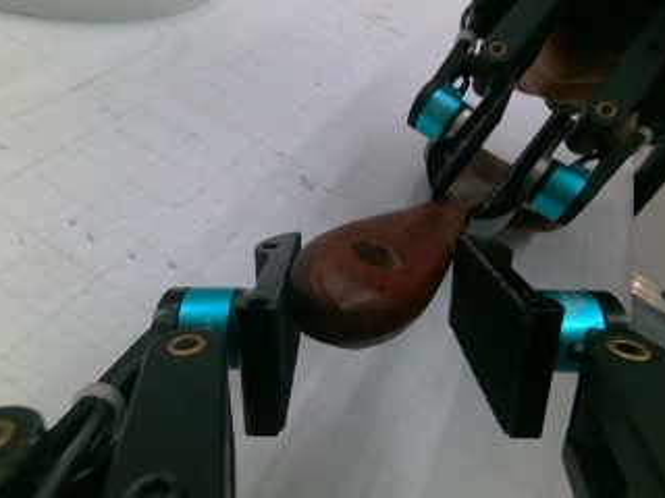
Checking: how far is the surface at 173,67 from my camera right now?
9.2 inches
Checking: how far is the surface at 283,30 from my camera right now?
11.3 inches
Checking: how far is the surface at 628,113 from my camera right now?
5.0 inches
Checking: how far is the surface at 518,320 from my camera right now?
2.9 inches
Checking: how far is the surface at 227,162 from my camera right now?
8.0 inches
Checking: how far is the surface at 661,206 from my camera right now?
57.1 inches
